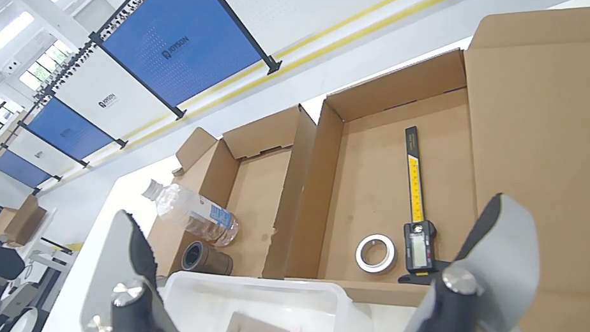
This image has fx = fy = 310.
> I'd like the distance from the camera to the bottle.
Roughly 19.0 inches.
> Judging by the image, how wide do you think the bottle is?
Best guess: 2.3 inches.
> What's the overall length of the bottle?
I'd guess 6.8 inches.
